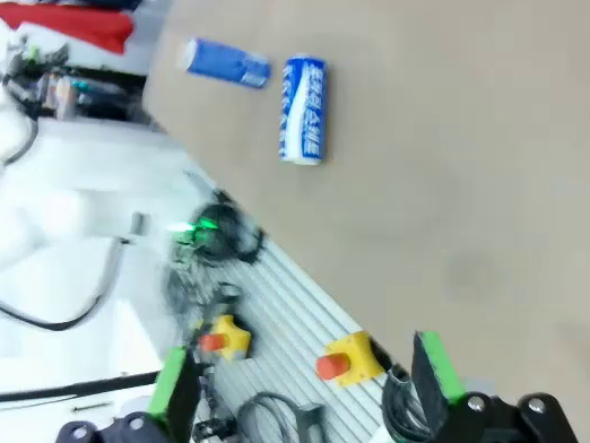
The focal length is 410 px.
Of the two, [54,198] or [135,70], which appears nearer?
[54,198]

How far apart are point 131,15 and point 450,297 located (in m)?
2.113

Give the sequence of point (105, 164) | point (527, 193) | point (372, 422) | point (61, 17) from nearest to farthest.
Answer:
point (527, 193) < point (372, 422) < point (61, 17) < point (105, 164)

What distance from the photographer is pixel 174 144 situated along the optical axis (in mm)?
2138

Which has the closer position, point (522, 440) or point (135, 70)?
point (522, 440)

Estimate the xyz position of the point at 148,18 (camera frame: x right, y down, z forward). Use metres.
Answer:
(-0.809, -1.101, 1.932)

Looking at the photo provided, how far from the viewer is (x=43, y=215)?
2.498ft

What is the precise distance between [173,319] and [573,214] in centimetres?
107.4

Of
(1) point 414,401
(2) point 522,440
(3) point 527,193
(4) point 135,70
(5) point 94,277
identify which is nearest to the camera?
(2) point 522,440

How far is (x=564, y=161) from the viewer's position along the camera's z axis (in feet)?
0.981

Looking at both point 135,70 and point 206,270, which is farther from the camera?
point 135,70

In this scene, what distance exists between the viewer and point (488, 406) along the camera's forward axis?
0.090 metres

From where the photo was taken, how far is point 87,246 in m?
2.063

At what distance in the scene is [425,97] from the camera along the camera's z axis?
403 millimetres

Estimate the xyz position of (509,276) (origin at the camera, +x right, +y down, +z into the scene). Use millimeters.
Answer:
(199, 51, 340)

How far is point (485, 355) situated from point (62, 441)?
0.375 metres

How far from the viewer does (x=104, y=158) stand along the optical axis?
6.131ft

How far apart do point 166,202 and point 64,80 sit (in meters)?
2.497

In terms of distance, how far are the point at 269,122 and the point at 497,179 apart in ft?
1.160

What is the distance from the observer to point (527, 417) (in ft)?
0.268

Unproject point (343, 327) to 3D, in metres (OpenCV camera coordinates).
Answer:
(0.081, 0.181, 0.677)

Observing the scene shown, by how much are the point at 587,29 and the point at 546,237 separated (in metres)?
0.198

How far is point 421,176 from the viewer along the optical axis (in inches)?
16.19
